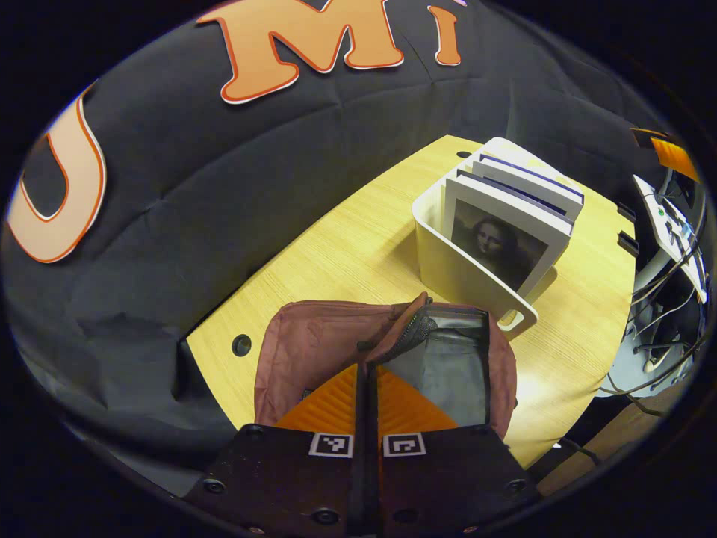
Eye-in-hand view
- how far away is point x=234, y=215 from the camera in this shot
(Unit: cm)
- Roughly 35.5 cm.
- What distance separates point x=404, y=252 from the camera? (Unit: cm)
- Roughly 48.5 cm.
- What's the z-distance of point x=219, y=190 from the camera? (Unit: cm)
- Roughly 29.9 cm.
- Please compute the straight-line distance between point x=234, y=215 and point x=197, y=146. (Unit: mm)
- Roughly 156 mm.
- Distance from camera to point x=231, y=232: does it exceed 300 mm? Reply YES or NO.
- YES.
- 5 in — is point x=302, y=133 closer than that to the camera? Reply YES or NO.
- NO.
